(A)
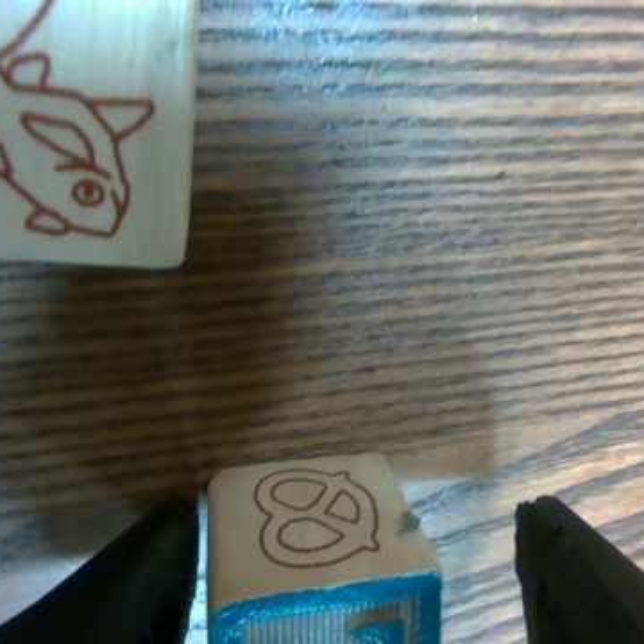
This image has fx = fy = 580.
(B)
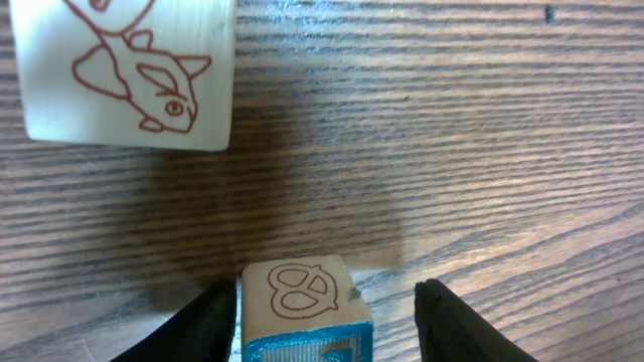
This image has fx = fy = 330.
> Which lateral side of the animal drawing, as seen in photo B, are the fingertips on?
right
